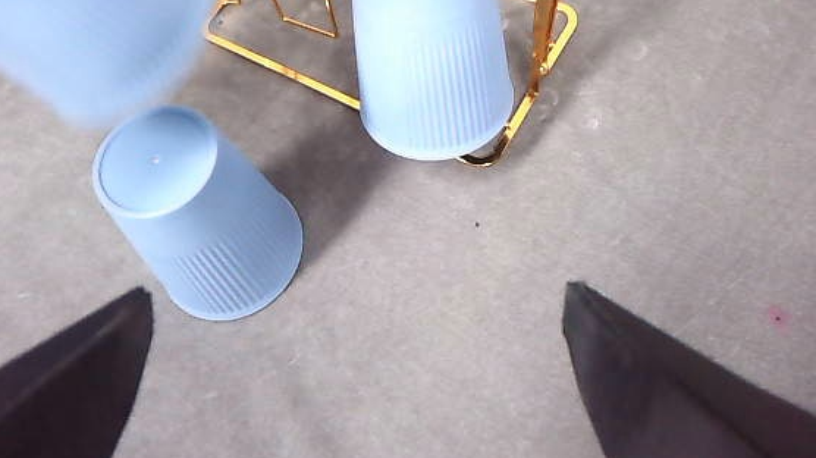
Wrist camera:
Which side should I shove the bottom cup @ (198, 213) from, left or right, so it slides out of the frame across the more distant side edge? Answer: left
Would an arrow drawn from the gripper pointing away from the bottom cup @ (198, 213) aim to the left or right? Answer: right
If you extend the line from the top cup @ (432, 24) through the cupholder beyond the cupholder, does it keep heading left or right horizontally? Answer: left
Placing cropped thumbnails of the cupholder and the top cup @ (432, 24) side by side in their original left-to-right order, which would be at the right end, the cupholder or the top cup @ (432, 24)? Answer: the top cup
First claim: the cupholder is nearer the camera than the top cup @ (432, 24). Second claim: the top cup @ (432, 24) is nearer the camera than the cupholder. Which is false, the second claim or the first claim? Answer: the first claim
